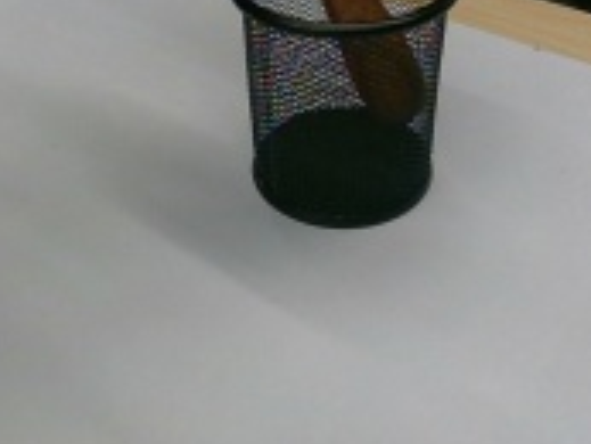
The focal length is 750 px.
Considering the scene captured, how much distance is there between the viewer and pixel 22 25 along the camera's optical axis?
46.1 centimetres

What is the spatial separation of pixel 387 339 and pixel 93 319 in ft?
0.366

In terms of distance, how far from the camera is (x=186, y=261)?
12.10 inches

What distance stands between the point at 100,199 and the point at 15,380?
0.098 meters

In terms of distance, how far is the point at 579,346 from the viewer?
0.271 metres

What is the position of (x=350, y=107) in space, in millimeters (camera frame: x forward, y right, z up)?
(279, 20, 43)

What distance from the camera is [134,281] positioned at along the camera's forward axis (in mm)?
300

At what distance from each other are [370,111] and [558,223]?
0.100 m

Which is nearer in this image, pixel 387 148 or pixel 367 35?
pixel 367 35

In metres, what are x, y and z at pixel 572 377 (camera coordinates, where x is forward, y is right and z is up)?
(0.262, 0.095, -0.053)

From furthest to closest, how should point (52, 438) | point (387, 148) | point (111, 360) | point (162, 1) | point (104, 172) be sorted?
point (162, 1) → point (104, 172) → point (387, 148) → point (111, 360) → point (52, 438)

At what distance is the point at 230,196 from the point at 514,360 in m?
0.140

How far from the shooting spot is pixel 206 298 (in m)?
0.293

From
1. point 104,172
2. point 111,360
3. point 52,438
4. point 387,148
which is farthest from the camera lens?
point 104,172

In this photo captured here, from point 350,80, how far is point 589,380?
13.3 centimetres

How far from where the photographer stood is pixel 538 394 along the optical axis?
0.258 meters

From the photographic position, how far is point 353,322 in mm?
283

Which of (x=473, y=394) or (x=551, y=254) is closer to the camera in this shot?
(x=473, y=394)

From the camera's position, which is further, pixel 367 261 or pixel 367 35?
pixel 367 261

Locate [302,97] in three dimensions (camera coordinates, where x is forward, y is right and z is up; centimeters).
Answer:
(28.0, 0.2, 4.7)

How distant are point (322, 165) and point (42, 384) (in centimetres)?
13.3

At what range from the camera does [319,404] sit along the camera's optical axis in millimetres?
257

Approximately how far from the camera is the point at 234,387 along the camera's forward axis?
26.3 centimetres
